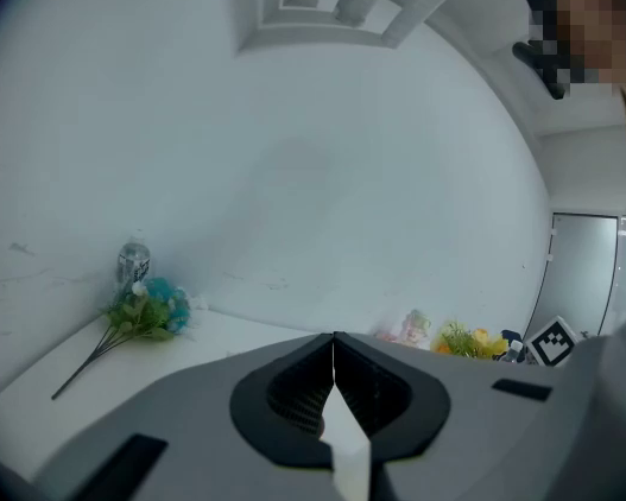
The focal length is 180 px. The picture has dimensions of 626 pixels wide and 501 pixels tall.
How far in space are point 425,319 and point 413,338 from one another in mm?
77

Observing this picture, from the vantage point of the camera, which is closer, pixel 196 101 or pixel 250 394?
pixel 250 394

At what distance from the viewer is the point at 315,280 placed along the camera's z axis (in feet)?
1.886

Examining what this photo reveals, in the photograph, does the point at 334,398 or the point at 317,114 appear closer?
the point at 334,398

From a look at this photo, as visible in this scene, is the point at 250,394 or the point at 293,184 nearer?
the point at 250,394

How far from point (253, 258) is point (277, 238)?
0.303 feet

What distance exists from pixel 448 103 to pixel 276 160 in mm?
897

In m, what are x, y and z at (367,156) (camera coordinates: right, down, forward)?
(0.182, -0.321, 0.543)

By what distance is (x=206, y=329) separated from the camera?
1.376ft

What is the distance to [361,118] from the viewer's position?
0.516 meters

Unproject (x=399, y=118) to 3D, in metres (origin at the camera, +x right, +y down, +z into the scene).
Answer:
(0.327, -0.512, 0.542)

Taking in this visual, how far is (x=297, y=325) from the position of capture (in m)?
0.586

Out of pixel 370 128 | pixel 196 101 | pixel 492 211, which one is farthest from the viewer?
pixel 492 211

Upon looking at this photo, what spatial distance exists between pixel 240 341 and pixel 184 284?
24.6 cm

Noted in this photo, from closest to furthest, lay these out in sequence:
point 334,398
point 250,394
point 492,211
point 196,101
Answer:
point 250,394
point 334,398
point 196,101
point 492,211

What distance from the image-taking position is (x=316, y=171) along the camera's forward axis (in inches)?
20.46

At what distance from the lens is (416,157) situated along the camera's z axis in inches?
22.88

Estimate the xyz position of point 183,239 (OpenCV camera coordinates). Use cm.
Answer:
(-38.0, -2.9, 47.1)

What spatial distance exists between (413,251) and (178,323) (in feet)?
2.569

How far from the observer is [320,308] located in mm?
594

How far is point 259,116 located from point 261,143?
0.088 meters

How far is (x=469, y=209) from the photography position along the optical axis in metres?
0.688

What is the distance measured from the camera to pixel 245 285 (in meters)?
0.530
